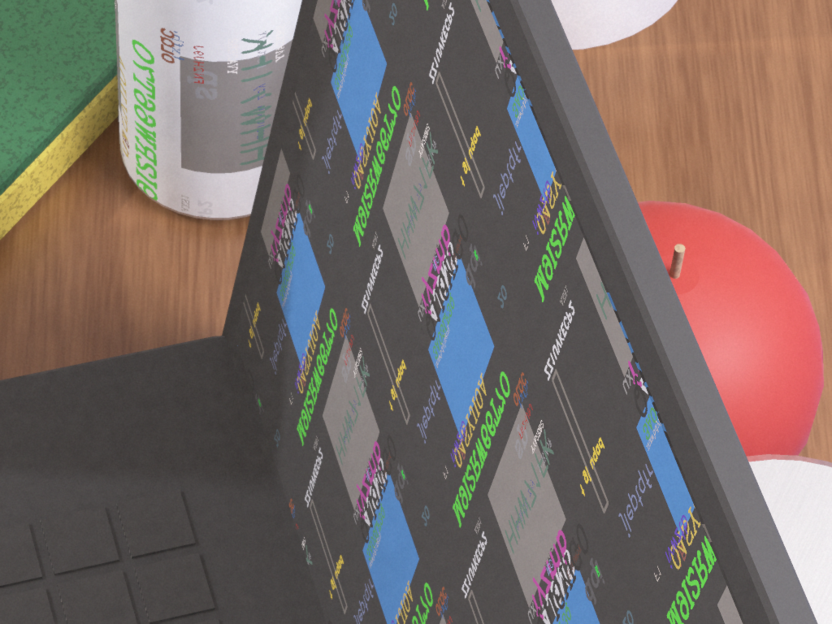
> Find the depth of the spot at [587, 226]. [cm]
54.4 cm.
> Please report the distance between the lens and the spot at [363, 618]. [cm]
69.3 cm.
> What's the length of the vector from the spot at [363, 618] to the spot at [558, 542], in cm?
12.9 cm.
> Is the spot at [477, 384] further away from the camera than the spot at [663, 102]?
No.
> Work out which of the spot at [28, 160] and the spot at [558, 542] is closer to the camera.
The spot at [558, 542].
> Say the depth of the spot at [176, 173]. [cm]
79.9 cm.
